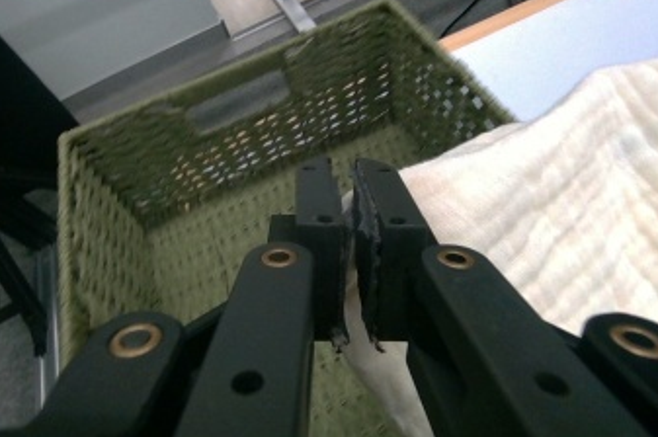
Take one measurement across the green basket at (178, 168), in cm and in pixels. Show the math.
Physical span ≈ 25.7 cm
Edge pixels: (60, 254), (474, 80)
Span in pixels = √((474 - 60)² + (254 - 80)²) = 449 px
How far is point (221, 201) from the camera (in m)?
0.380
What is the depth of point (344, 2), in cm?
165.3
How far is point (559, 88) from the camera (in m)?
0.378
